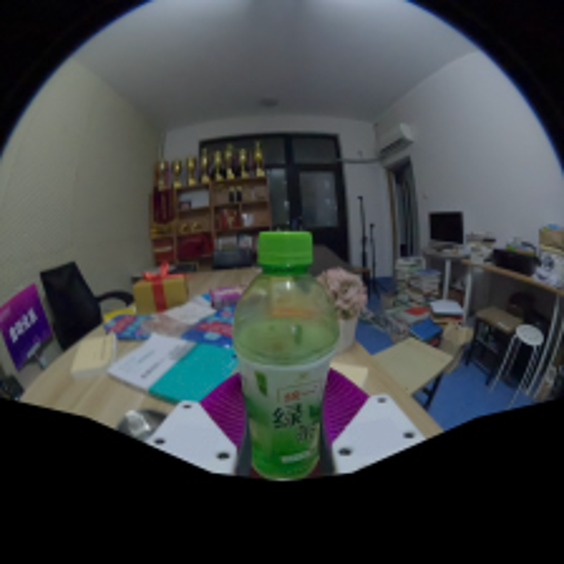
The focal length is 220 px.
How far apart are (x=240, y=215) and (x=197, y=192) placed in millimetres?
695

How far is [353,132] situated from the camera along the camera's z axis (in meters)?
2.77

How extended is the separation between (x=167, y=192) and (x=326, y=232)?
230.4 centimetres

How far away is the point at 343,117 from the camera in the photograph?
2.64 m

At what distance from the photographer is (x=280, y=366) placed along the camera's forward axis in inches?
3.70

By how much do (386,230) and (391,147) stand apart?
1.34 m

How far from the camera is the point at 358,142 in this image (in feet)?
9.26

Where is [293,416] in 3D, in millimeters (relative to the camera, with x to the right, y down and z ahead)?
(5, 71, 99)

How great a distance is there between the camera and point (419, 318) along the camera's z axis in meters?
1.53

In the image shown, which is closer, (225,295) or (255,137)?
(225,295)

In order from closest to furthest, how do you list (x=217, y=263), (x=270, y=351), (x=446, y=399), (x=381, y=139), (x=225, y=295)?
1. (x=270, y=351)
2. (x=225, y=295)
3. (x=446, y=399)
4. (x=217, y=263)
5. (x=381, y=139)

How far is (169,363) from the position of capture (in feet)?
1.20

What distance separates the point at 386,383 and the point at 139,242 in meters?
2.84

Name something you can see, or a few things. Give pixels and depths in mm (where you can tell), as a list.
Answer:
- teal folder [197,373]: 338 mm
- green cap [285,250]: 101 mm
- cluttered worktop [152,378]: 306 mm
- clear bottle [285,366]
- shelf [212,207]: 2641 mm

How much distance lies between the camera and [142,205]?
2.24m

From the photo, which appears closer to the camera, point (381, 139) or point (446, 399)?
point (446, 399)

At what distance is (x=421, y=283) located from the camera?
183.5 cm

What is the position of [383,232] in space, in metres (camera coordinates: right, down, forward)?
(1.588, -0.756, 3.166)
